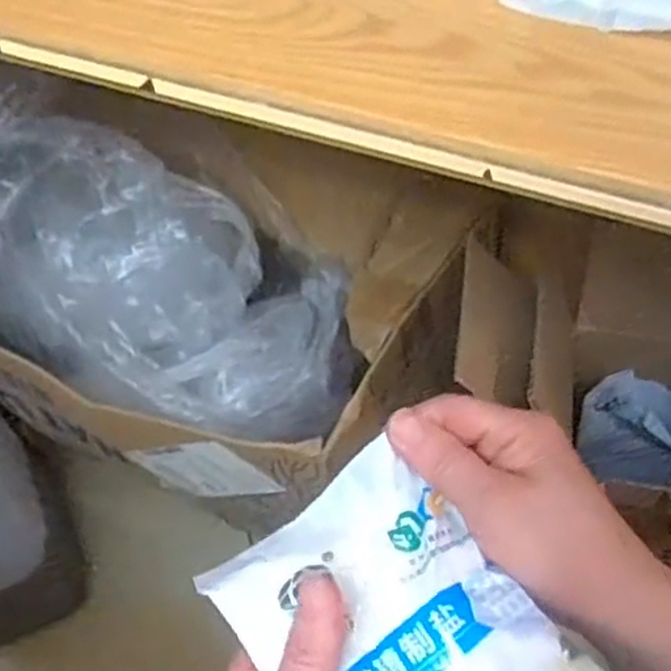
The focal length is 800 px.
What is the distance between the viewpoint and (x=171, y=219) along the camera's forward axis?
719 mm

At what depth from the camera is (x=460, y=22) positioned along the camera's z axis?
0.437 meters

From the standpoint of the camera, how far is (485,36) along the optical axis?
0.426 meters

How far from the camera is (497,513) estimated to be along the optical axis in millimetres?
301

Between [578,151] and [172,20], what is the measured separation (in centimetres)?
23.1

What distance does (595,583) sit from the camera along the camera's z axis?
0.286 metres

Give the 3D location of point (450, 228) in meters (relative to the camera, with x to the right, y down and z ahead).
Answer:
(0.094, -0.082, 0.640)

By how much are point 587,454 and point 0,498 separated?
21.88 inches

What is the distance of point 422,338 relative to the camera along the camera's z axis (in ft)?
2.189

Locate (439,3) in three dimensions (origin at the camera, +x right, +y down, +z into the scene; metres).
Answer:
(0.060, -0.177, 0.451)

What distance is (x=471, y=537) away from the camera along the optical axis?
1.020 ft

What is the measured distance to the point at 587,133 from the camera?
1.266 feet

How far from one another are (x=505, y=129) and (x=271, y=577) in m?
0.234

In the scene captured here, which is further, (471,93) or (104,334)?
(104,334)

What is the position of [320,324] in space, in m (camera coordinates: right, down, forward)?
(-0.008, -0.007, 0.669)

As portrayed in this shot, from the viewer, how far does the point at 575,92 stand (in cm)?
40.0

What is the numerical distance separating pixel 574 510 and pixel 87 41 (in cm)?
35.4

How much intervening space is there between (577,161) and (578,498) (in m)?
0.165

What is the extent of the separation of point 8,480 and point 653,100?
678 mm
